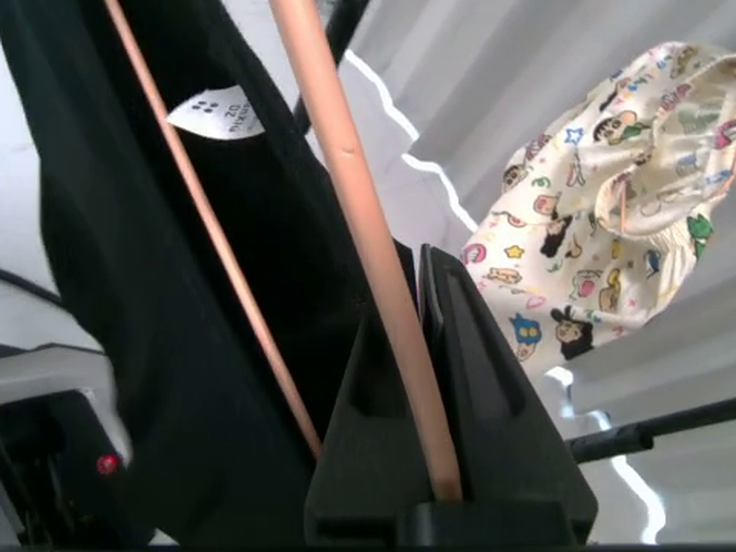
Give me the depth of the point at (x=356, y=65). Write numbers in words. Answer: one thousand eight hundred twenty-one millimetres
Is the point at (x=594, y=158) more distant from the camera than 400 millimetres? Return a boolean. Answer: true
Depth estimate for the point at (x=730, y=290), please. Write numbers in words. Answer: one thousand one hundred four millimetres
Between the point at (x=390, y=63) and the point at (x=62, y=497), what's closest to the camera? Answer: the point at (x=62, y=497)
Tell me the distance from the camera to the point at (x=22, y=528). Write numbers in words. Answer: three hundred fourteen millimetres
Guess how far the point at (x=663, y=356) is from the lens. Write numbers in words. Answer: one thousand two hundred seventy-nine millimetres
